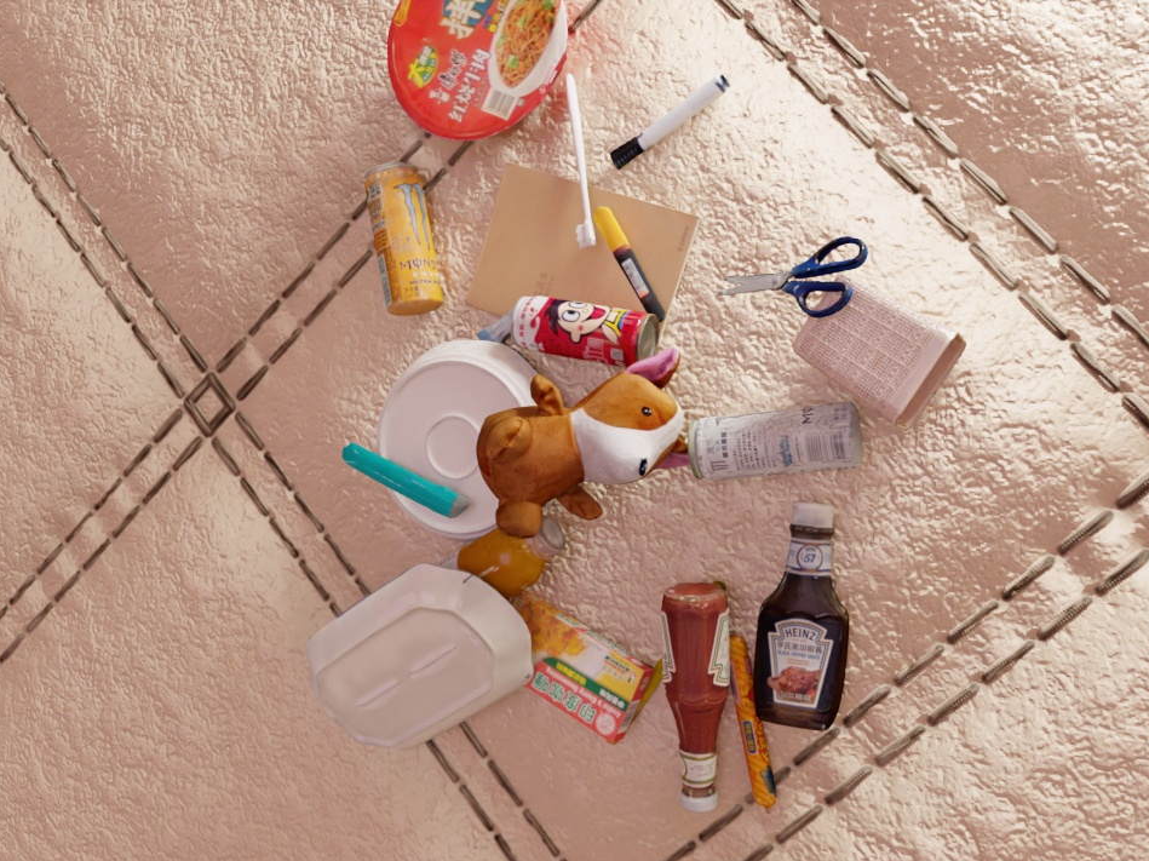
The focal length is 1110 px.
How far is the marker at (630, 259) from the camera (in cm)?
104.4
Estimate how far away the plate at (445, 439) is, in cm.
108.7
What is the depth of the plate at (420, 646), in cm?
107.0
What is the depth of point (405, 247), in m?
1.09
